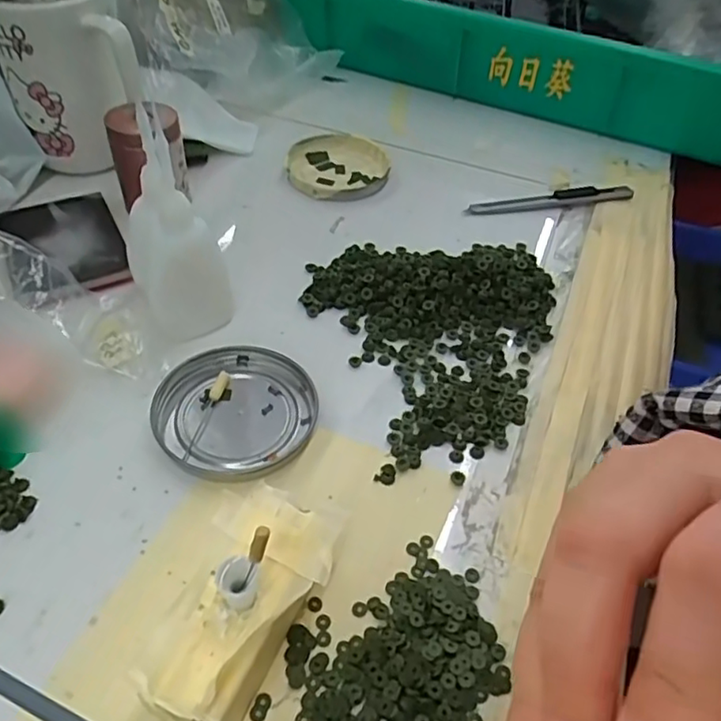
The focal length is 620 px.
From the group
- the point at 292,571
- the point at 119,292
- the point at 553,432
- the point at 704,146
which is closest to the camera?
the point at 292,571

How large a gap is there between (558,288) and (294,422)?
0.645ft

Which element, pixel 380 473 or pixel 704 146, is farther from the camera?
pixel 704 146

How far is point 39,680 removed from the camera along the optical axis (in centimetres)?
22.4

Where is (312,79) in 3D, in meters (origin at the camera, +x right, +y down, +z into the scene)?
(-0.045, -0.265, 0.581)

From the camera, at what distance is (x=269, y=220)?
1.441ft

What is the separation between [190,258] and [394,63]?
0.364 meters

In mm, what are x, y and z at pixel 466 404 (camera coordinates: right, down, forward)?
(56, 23, 322)

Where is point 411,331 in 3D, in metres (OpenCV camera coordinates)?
(0.029, -0.017, 0.355)

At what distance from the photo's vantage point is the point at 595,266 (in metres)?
0.401

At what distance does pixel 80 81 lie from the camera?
0.402 metres

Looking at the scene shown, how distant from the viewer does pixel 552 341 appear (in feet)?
1.172

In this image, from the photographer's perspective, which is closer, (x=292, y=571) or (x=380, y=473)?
(x=292, y=571)

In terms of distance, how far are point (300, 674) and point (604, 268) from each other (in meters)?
0.306

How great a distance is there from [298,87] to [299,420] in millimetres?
377

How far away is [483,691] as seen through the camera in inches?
9.14

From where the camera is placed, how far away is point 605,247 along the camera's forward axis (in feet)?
1.373

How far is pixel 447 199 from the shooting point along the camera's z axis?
45.9 cm

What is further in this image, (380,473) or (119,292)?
(119,292)

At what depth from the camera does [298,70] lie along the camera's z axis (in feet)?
1.871

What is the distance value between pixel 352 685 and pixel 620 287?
28.8cm

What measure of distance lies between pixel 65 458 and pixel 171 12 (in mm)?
373

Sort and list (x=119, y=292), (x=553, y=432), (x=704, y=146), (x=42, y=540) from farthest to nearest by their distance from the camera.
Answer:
1. (x=704, y=146)
2. (x=119, y=292)
3. (x=553, y=432)
4. (x=42, y=540)
